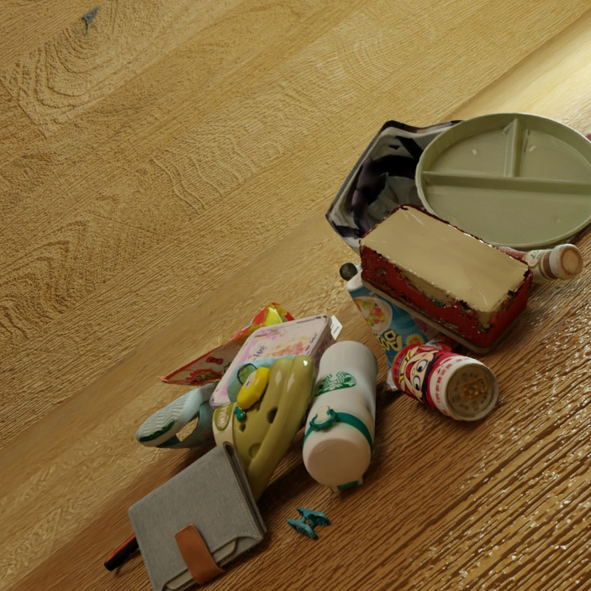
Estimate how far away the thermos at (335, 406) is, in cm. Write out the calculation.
Edges: (352, 340), (333, 490)
Actual span across the line of sight ≈ 15.0 cm
Span in pixels = √((352 - 333)² + (490 - 340)²) = 151 px
Focal length ≈ 770 px
Distance = focal length · actual span / span in pixels = 770 · 15.0 / 151 = 76.5 cm
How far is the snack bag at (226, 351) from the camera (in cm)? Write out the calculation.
Edges: (171, 384), (284, 309)
Actual span across the line of sight ≈ 20.5 cm
Span in pixels = √((284 - 171)² + (384 - 309)²) = 136 px
Distance = focal length · actual span / span in pixels = 770 · 20.5 / 136 = 116.1 cm
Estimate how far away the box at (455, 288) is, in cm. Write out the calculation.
Edges: (371, 231), (517, 316)
Actual span across the line of sight ≈ 17.0 cm
Span in pixels = √((517 - 371)² + (316 - 231)²) = 169 px
Distance = focal length · actual span / span in pixels = 770 · 17.0 / 169 = 77.5 cm
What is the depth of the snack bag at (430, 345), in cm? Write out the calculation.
Edges: (386, 389), (452, 340)
Actual span across the line of sight ≈ 8.7 cm
Span in pixels = √((452 - 386)² + (389 - 340)²) = 82 px
Distance = focal length · actual span / span in pixels = 770 · 8.7 / 82 = 81.7 cm
